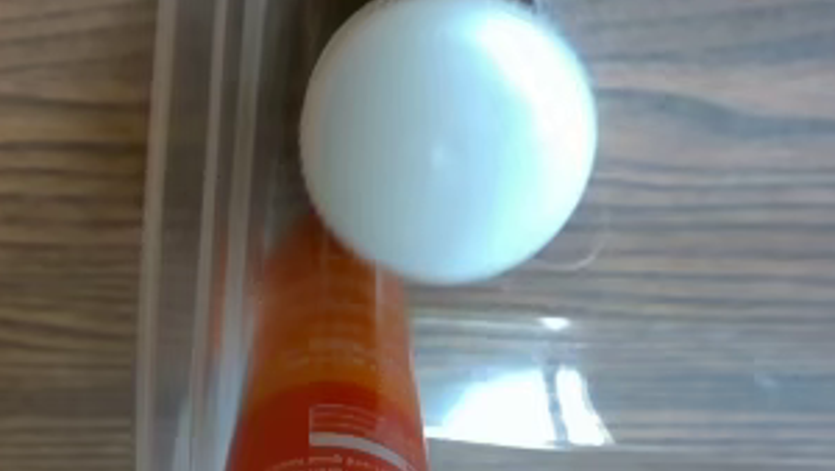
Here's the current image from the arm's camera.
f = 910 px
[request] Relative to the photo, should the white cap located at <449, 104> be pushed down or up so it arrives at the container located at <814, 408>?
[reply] Down
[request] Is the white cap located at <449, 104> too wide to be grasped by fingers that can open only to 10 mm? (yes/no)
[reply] Yes
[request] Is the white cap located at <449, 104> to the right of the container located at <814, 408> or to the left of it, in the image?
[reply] Left
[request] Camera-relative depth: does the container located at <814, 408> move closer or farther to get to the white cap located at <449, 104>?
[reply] Closer
